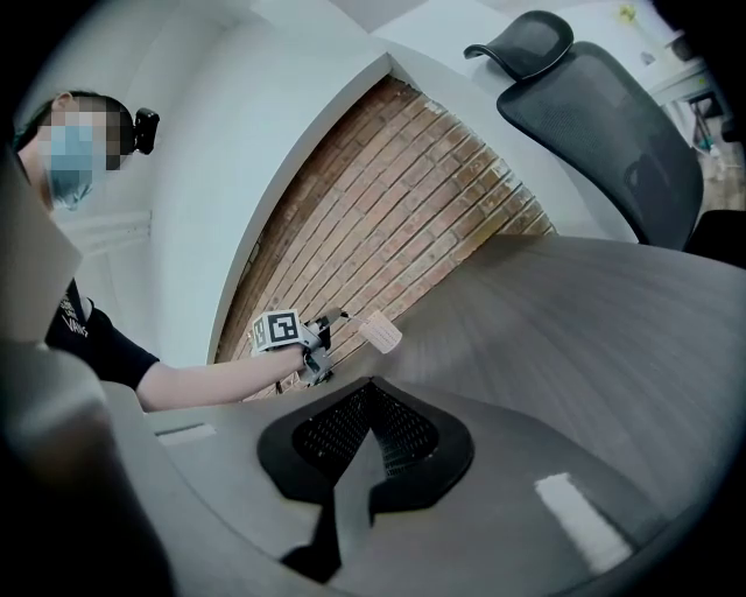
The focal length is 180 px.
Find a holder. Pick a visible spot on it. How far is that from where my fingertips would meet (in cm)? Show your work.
Where the fingertips would meet: at (363, 376), depth ≈ 10.7 cm
Holder: at (381, 332), depth ≈ 47.3 cm
Forward = object depth - fingertip depth = 47.3 - 10.7 = 36.6 cm
Right of the fingertips ≈ 2.6 cm
Down from the fingertips ≈ 5.4 cm
Distance = √(forward² + right² + down²) = √(36.6² + 2.6² + 5.4²) = 37.1 cm
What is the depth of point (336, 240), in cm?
65.0
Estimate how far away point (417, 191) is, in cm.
52.9
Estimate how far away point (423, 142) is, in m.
0.470
